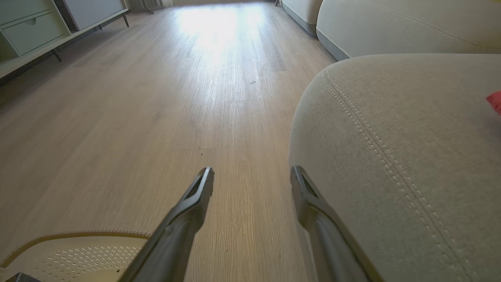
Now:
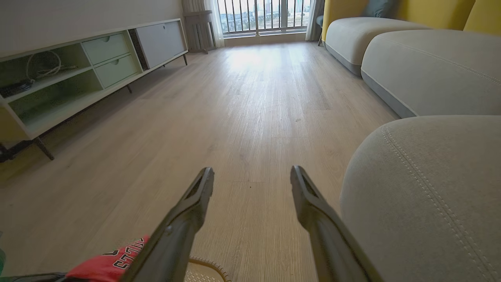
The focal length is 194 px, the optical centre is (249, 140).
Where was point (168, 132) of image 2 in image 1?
[106, 102]
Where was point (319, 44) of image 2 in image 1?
[277, 3]
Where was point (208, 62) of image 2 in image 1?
[154, 22]
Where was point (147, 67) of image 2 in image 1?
[76, 29]
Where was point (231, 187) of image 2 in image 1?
[180, 155]
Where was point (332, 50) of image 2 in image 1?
[288, 9]
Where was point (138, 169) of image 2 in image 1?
[71, 146]
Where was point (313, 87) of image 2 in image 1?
[269, 48]
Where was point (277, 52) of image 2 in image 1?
[232, 12]
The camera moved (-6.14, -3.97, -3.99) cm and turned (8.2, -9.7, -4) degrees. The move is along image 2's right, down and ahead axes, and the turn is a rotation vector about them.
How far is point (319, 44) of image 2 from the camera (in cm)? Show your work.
In image 1: (277, 3)
Lens distortion: small
Without the rotation = (277, 3) rotated by (-8.2, 9.7, 4) degrees = (316, 40)
Shift in y = 40 − 44 = -4 px, too small to triangulate
Depth by eye ≈ 270.2 cm
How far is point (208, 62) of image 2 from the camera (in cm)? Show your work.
In image 1: (154, 22)
Lens distortion: small
Without the rotation = (154, 22) rotated by (-8.2, 9.7, 4) degrees = (203, 58)
Shift in x = 203 − 208 = -5 px, too small to triangulate
Depth by eye ≈ 250.9 cm
